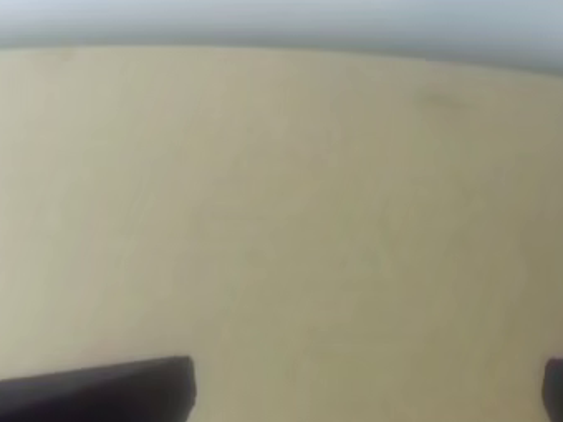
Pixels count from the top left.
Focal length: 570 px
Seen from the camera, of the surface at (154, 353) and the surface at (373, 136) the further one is the surface at (373, 136).
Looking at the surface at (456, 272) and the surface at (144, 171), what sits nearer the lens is the surface at (456, 272).
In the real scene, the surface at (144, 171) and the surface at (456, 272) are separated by 0.199 m, point to point.
